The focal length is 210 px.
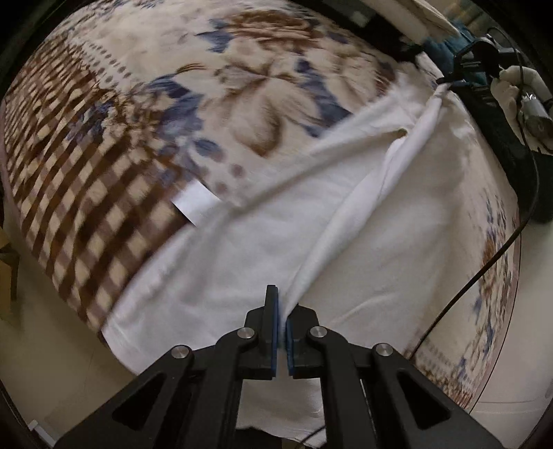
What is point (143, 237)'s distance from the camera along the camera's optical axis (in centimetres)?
13.5

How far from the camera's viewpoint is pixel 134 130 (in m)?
0.139

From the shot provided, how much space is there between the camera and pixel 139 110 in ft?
0.459

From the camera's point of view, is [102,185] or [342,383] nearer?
[342,383]

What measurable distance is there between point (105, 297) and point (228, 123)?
176 millimetres

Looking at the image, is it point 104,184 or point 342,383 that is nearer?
point 342,383

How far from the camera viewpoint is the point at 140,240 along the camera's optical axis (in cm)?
13.4

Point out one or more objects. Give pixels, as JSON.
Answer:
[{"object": "white cotton garment", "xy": [241, 248]}]

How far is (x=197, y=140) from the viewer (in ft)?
0.489

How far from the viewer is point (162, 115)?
14.4cm

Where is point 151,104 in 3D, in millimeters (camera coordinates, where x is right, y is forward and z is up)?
(-116, 142, 118)

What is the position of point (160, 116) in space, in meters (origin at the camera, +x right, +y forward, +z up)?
(-0.103, 0.144, 0.101)

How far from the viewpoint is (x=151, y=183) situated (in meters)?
0.140

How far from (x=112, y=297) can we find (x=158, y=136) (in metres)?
0.138

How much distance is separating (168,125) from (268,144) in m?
0.089

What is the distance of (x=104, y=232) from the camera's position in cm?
12.7

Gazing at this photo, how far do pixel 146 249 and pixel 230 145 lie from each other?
103 millimetres
